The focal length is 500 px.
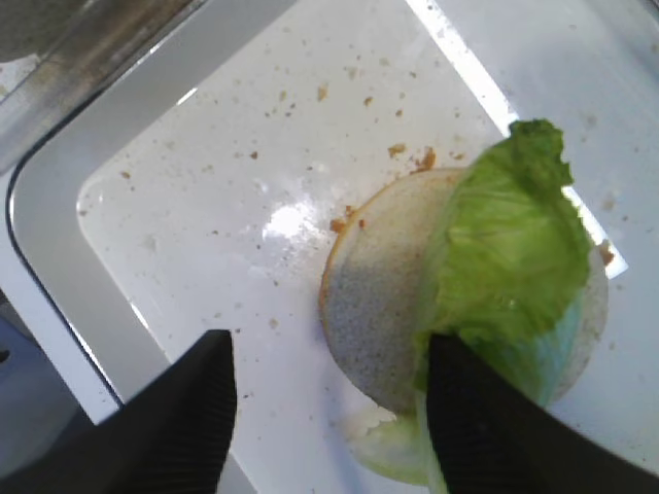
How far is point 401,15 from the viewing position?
0.174 m

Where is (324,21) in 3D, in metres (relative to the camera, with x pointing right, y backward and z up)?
(-0.003, -0.179, 0.075)

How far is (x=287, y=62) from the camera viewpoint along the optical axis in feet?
0.600

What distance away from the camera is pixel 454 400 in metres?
0.097

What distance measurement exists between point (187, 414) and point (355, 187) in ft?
0.370

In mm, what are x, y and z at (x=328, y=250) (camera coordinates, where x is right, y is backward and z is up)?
(-1, -188, -7)

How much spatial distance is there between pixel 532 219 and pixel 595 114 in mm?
66

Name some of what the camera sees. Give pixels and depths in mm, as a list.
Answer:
- silver tray (62, 268): 197 mm
- light green lettuce leaf (509, 247): 124 mm

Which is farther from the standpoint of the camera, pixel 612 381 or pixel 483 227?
pixel 612 381

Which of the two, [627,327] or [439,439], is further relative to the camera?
[627,327]

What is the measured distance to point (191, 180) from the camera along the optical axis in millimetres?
195

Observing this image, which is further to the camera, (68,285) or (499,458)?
(68,285)

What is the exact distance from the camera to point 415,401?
17.0cm

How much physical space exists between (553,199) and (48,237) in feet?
0.594

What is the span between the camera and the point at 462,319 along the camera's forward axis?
4.80 inches

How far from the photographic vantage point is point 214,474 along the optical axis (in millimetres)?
103

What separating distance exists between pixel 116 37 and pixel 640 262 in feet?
0.663

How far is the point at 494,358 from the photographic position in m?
0.124
